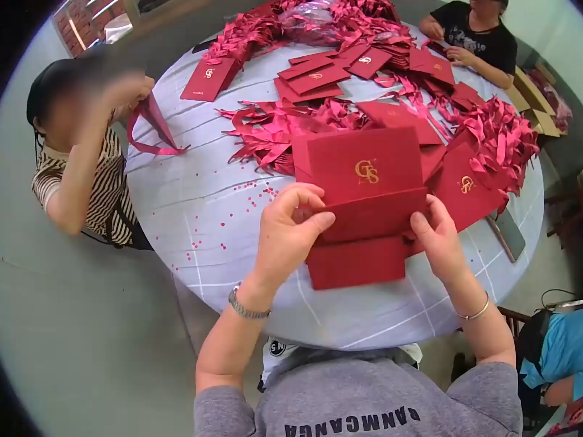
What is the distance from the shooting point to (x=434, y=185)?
36.0 centimetres

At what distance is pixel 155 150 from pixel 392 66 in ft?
2.196

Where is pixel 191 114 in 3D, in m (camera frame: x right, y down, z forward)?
(-0.265, -0.270, 0.492)

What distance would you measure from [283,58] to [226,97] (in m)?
0.228

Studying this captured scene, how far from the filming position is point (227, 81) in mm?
504

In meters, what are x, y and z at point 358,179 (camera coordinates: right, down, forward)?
(0.082, -0.049, 0.266)

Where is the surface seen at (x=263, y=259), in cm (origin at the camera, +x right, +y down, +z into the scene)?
(-3.1, 4.5, 24.0)

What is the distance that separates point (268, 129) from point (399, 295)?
0.401 meters

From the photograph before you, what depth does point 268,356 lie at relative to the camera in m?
0.444

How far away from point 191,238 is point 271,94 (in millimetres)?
379

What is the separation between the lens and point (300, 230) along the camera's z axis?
0.238m

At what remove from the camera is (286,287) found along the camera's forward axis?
1.103 ft

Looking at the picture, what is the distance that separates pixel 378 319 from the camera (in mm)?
306

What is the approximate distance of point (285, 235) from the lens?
23.5 cm

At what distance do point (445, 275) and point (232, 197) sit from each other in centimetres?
36.2

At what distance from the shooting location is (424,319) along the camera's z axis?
11.45 inches

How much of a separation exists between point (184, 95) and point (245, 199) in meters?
0.427

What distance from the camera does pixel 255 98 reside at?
0.487 meters
